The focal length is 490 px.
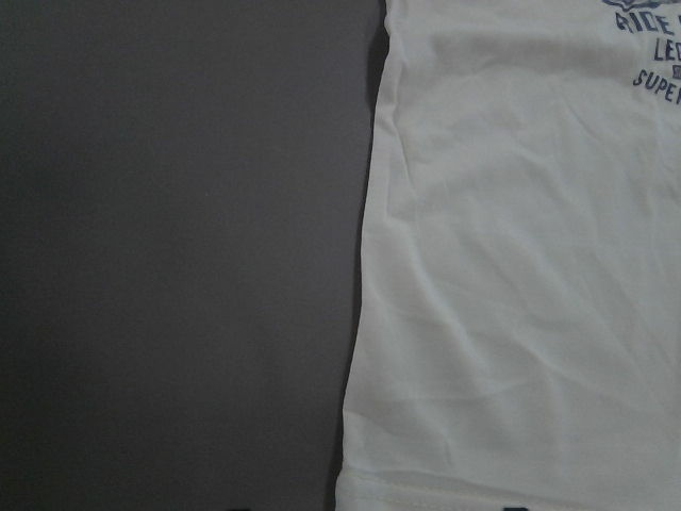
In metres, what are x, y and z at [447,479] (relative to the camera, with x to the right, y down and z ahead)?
(0.044, 0.091, 0.203)

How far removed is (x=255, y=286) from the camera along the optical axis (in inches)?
8.37

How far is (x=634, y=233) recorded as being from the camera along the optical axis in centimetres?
24.9

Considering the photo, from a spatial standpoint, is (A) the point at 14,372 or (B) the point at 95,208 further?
(B) the point at 95,208

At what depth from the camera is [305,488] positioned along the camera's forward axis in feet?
0.64

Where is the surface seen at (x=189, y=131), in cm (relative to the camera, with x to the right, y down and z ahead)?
(-6.9, -5.8, 22.6)

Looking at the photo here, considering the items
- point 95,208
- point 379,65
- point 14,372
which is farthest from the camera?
point 379,65

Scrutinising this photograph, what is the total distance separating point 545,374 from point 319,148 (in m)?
0.15

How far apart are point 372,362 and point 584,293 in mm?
109

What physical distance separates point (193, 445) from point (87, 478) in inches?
1.53

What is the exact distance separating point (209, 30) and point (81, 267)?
129mm

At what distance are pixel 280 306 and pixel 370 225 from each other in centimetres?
5.5

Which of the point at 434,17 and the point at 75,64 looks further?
the point at 434,17

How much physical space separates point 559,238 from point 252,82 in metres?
0.17

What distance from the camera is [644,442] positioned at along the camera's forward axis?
0.22 metres

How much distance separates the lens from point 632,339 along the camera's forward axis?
9.20 inches

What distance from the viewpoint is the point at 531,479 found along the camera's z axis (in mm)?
208

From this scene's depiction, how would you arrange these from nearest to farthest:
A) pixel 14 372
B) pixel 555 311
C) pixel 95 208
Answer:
pixel 14 372 < pixel 95 208 < pixel 555 311

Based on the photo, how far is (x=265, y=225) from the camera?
220mm

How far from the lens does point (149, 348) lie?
0.653 feet

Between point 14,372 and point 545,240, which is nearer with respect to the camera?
point 14,372

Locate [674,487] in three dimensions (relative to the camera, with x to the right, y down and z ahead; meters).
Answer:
(0.148, 0.101, 0.217)

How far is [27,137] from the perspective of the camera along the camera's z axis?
8.40 inches
